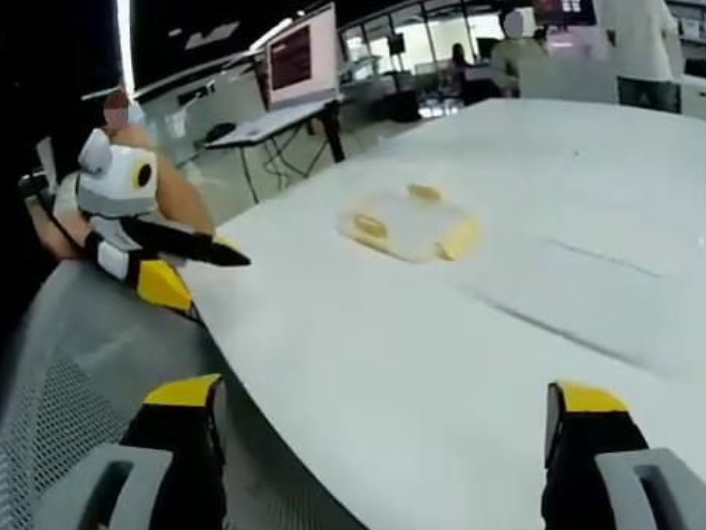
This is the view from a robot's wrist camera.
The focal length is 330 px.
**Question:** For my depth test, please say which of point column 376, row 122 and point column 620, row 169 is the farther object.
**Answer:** Point column 376, row 122

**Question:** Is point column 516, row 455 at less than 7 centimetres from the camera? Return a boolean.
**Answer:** False

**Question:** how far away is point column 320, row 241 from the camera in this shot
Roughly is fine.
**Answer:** 44 centimetres

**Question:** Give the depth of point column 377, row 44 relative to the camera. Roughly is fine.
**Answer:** 463 centimetres

